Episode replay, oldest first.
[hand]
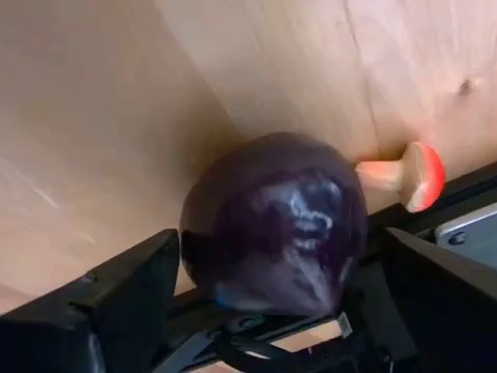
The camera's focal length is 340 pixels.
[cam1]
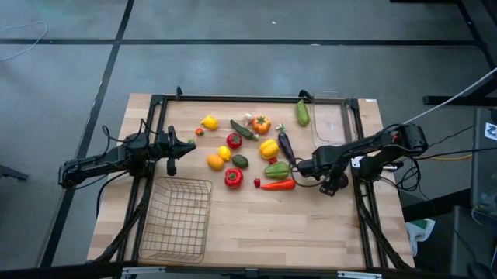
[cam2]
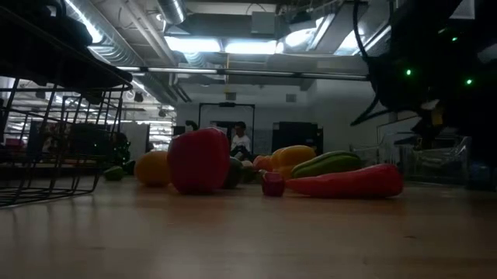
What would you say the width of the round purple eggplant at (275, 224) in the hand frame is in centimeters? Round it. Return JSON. {"result_cm": 6}
